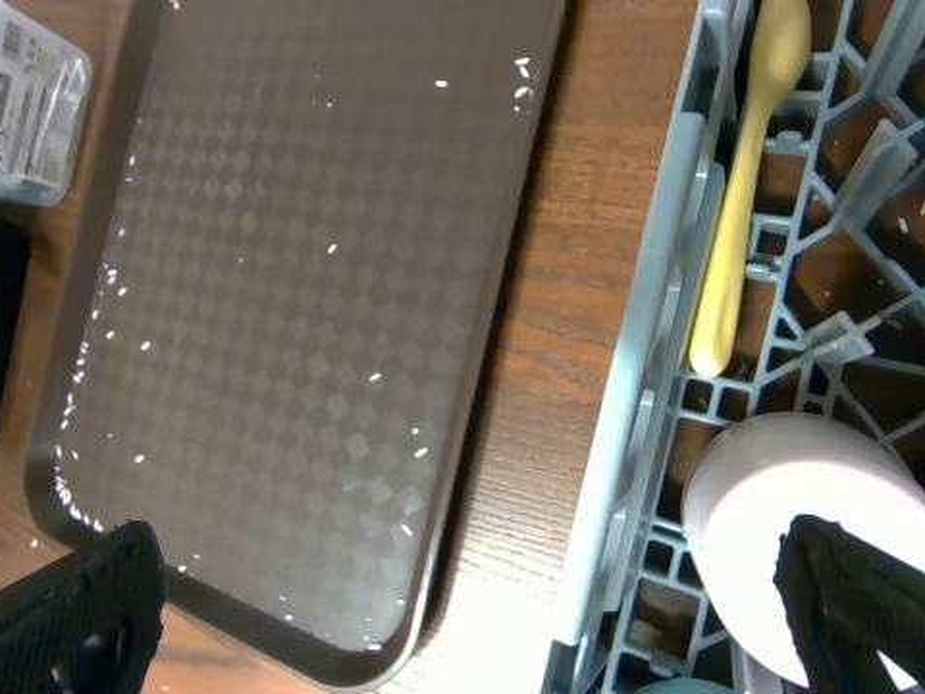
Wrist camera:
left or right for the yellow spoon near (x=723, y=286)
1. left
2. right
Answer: 2.
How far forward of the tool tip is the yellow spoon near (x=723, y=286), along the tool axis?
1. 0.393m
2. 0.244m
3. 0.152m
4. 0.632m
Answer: 3.
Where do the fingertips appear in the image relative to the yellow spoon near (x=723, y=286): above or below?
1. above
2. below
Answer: 2.
